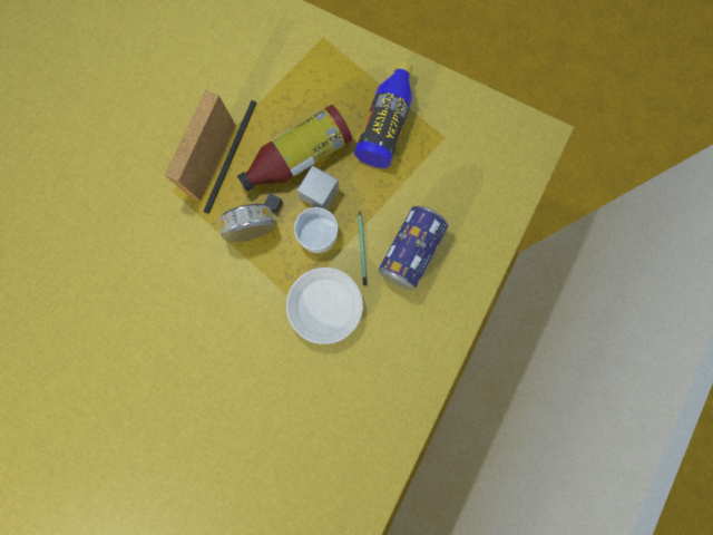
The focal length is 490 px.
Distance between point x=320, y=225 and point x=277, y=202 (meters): 0.078 metres
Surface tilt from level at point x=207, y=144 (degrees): 90°
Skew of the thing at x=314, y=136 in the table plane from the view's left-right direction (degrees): 33°
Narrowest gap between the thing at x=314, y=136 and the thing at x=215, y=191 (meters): 0.037 metres
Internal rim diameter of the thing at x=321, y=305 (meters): 0.114 metres
